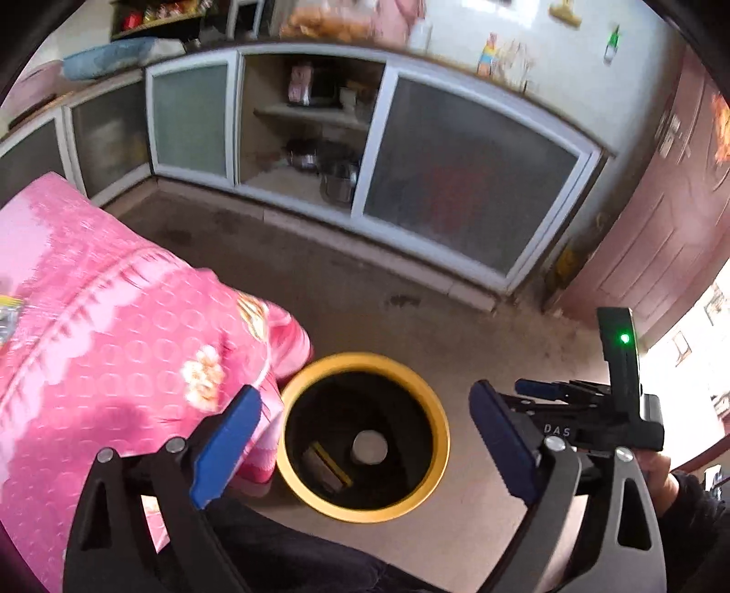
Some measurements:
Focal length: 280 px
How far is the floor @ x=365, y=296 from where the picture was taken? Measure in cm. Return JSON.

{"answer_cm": 94.0}

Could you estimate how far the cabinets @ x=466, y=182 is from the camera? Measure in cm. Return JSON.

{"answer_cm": 72.3}

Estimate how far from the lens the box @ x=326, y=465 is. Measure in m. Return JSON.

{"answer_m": 0.489}

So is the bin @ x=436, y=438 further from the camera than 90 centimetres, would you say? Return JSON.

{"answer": false}

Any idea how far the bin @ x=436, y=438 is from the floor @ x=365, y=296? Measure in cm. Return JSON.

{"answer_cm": 59.5}

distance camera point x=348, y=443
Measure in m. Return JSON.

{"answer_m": 0.526}

